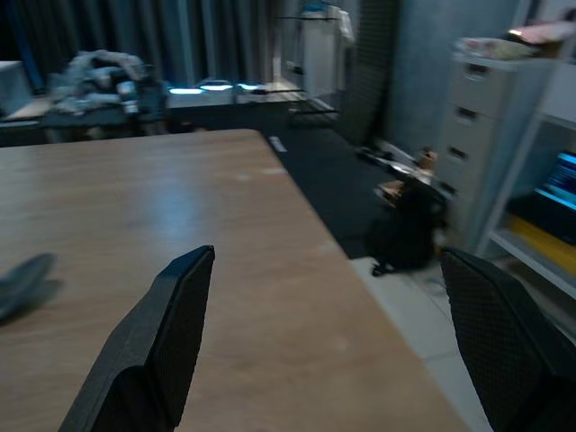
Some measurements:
**When you look at this picture and think about how far things are from the camera, which would you say is nearer, the point at (120, 240) or the point at (541, 374)?**
the point at (541, 374)

**So how far away from us is the point at (334, 364) in this picture? A rough figure will do.**
0.22 m

**How far is the point at (551, 337) from where the picture was taken? A rough figure will do.**
0.07 m

**depth of the point at (39, 274)
A rough figure will do.**
0.30 m

